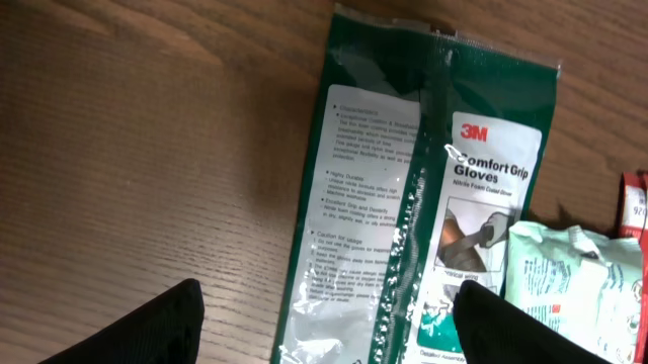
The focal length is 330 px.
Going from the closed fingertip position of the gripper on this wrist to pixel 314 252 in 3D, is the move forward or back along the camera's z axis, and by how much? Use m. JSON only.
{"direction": "forward", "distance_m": 0.085}

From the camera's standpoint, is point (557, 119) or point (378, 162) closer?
point (378, 162)

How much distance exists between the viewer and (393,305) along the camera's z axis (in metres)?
0.18

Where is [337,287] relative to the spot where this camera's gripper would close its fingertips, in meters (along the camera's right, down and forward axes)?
(0.007, 0.025, 0.087)

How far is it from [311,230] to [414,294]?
68mm

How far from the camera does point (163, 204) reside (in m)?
0.18

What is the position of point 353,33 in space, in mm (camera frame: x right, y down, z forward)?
(16, -83, 183)

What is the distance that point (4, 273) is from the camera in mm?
174

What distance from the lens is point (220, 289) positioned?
18.6 centimetres

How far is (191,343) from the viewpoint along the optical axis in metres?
0.09

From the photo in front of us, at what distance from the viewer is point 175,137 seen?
0.18 m

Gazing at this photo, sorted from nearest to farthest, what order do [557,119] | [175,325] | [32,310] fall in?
1. [175,325]
2. [32,310]
3. [557,119]

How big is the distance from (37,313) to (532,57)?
318 millimetres

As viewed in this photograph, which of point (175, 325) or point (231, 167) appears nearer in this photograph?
point (175, 325)

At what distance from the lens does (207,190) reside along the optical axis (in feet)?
0.60

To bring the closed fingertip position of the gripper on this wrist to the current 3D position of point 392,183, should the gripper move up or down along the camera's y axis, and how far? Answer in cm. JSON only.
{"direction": "up", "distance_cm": 3.3}

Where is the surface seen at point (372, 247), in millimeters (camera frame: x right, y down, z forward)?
(25, 35, 181)

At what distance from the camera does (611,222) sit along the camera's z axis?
209mm

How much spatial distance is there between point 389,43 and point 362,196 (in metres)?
0.09

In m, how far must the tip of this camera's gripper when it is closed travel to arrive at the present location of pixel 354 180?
0.09

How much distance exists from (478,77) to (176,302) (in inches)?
7.27

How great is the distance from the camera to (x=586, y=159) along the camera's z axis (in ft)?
0.67

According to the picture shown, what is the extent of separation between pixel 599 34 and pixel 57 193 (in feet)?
1.08

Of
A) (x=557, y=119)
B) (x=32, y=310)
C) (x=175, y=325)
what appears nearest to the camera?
(x=175, y=325)

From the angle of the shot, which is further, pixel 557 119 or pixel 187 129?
pixel 557 119

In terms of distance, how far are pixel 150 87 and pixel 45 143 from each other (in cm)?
6.2

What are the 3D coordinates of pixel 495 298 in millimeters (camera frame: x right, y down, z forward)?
(41, 28, 79)
